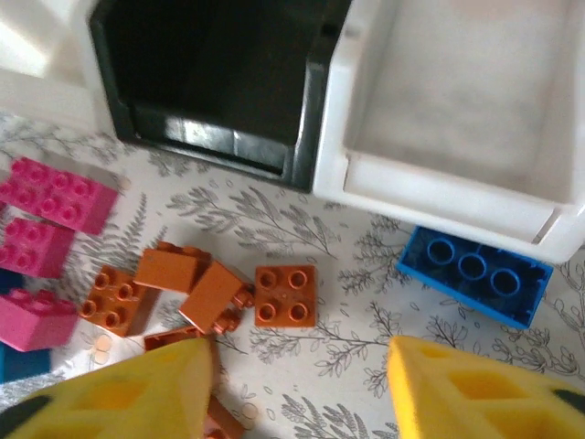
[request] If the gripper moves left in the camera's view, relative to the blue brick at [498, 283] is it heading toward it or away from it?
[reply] Away from it
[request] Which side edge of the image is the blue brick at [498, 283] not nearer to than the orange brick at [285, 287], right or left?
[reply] Left
